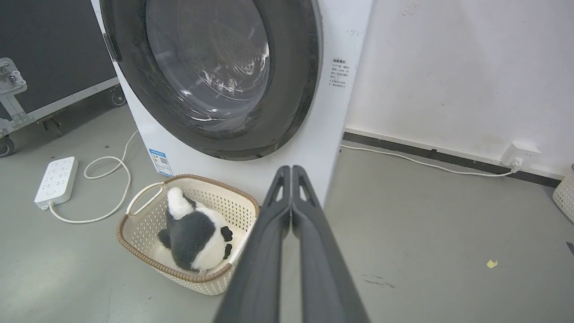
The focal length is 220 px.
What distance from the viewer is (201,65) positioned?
51.2cm

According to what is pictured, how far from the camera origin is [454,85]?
78.5cm

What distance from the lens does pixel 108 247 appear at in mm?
602

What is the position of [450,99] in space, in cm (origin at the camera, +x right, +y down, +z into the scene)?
(62.1, -22.5, 81.8)

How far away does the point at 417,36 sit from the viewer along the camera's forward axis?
741 millimetres

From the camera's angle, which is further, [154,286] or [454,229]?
[454,229]

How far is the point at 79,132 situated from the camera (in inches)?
41.69

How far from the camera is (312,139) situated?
480mm

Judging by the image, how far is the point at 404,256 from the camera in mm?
625

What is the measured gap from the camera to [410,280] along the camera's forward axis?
57.3 cm

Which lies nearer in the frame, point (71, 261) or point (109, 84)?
point (71, 261)

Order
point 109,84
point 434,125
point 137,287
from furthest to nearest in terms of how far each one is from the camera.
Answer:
point 109,84
point 434,125
point 137,287

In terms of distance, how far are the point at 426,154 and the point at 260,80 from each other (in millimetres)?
848

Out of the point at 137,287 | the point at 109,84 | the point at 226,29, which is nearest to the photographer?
the point at 226,29

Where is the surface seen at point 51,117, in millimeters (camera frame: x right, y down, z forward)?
(-1072, -190, 961)

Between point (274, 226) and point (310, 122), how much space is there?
1.300 feet

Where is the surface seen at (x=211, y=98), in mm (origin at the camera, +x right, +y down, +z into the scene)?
(-186, -151, 554)

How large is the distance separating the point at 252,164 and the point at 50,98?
3.336ft

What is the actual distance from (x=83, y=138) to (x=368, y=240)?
1.303 meters

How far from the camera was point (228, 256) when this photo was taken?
1.862 feet

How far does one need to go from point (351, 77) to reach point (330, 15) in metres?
0.102

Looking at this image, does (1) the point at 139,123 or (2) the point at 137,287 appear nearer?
(2) the point at 137,287

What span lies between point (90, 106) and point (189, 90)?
3.865 ft
